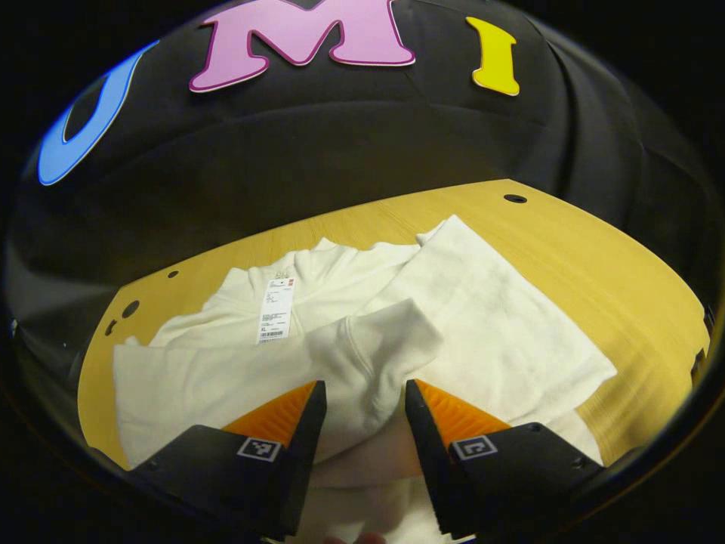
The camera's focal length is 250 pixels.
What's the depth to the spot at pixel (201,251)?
40.5 cm
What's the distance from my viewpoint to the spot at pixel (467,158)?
42.5 cm
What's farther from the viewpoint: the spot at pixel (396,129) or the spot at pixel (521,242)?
the spot at pixel (396,129)
